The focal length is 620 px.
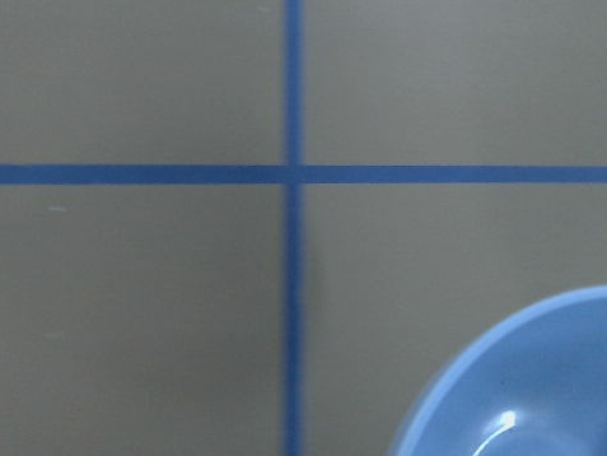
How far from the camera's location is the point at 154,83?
0.33 meters

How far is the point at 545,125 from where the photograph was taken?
1.158 ft

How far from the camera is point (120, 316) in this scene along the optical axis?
31.8 cm

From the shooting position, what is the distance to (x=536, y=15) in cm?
35.9

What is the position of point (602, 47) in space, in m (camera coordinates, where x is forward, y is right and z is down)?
(0.363, 0.184, -0.111)

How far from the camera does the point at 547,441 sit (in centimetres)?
20.1

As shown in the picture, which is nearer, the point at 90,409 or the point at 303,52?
the point at 90,409

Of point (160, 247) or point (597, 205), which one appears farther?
point (597, 205)

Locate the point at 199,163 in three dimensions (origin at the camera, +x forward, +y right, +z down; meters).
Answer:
(0.327, -0.053, -0.033)

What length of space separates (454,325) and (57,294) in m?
0.20

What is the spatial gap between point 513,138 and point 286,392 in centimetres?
19.0

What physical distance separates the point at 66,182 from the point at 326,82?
14.1 cm

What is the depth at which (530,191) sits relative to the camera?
34.8 cm

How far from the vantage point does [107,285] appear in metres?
0.32

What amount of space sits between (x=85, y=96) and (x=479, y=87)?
0.21m

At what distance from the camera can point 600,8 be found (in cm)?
36.6

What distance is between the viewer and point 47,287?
0.32 metres

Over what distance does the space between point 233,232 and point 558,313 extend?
0.608 feet

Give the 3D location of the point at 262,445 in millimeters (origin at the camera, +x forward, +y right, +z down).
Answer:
(319, -20, 109)

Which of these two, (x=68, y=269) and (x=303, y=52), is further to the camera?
(x=303, y=52)

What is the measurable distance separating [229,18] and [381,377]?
0.21 m
